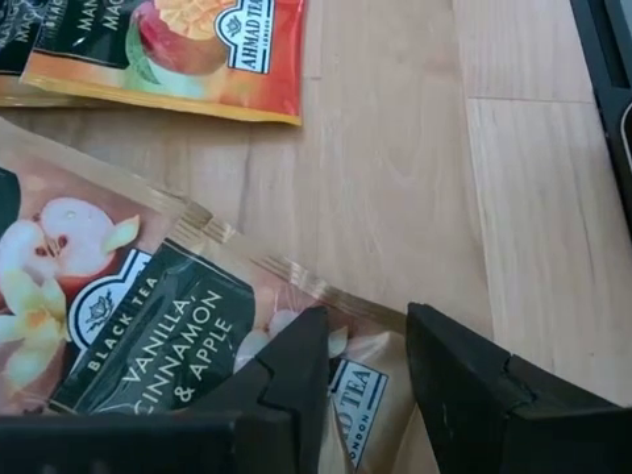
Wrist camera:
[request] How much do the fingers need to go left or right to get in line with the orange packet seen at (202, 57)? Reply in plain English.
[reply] 48mm to the left to line up with the orange packet seen at (202, 57).
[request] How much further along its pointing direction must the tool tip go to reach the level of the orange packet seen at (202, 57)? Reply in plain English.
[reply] Something like 45mm.
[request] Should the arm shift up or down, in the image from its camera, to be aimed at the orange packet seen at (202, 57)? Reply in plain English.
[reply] Nudge it up.
